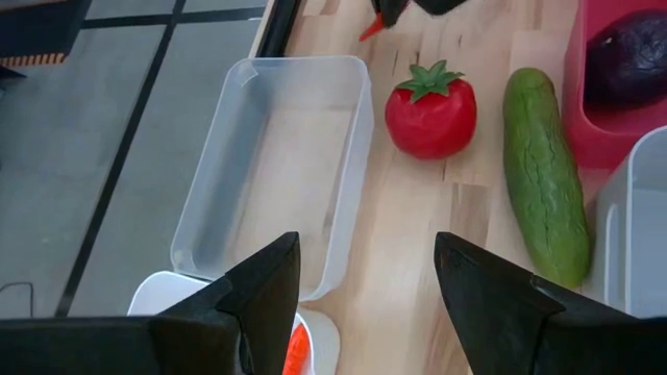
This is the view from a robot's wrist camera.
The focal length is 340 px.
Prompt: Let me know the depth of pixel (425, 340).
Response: 0.246 m

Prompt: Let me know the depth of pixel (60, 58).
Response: 2.043 m

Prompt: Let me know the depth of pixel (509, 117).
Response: 0.247 m

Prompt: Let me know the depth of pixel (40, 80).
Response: 2.033 m

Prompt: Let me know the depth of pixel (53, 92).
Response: 1.952 m

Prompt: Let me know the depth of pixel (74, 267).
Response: 1.487 m

